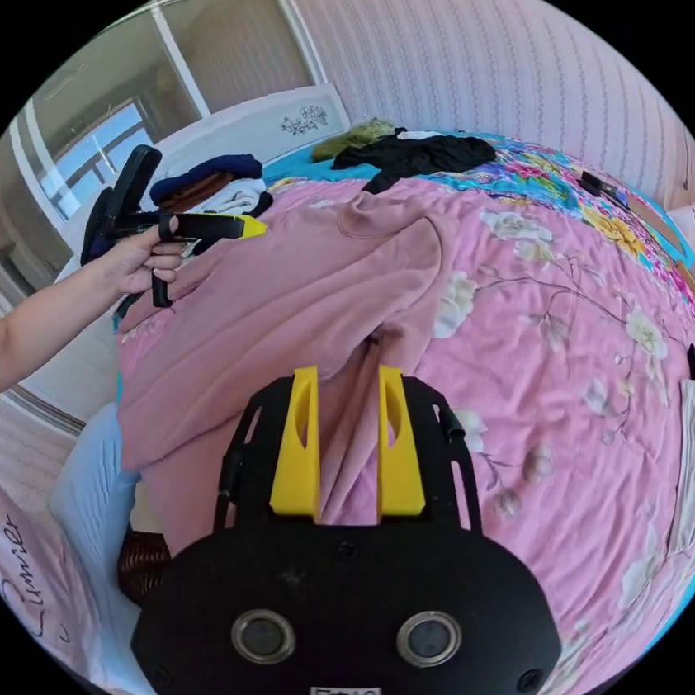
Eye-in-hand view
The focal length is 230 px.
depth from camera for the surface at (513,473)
0.160 meters
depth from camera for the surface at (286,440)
0.075 meters
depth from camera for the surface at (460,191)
0.485 meters
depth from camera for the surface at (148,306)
0.566 meters
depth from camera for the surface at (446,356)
0.248 meters
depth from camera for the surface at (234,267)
0.491 meters
